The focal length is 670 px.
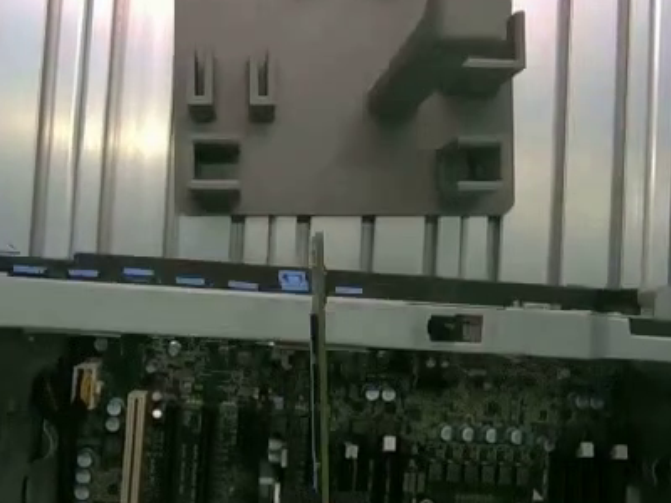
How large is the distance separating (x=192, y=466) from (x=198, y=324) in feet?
0.571

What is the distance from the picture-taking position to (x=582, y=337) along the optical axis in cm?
24.6

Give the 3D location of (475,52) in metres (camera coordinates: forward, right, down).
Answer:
(0.288, 0.059, -0.084)

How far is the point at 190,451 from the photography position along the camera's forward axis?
36.8 cm

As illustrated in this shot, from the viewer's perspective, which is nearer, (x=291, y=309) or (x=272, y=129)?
(x=291, y=309)

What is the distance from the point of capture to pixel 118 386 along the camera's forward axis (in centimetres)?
36.4

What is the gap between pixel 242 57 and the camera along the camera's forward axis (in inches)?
15.69

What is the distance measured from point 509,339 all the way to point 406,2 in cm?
25.3

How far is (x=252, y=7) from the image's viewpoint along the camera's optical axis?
401 millimetres

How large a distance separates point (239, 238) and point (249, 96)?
0.085 meters

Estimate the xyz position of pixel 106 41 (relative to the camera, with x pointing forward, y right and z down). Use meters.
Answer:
(0.394, -0.139, -0.128)

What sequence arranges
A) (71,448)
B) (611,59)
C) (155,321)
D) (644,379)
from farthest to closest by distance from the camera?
(611,59)
(644,379)
(71,448)
(155,321)

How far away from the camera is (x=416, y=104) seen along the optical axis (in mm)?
390

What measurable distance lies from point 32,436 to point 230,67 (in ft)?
0.769

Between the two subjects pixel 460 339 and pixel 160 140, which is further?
pixel 160 140

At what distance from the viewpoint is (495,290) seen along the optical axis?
401mm

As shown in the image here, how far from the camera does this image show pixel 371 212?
15.99 inches
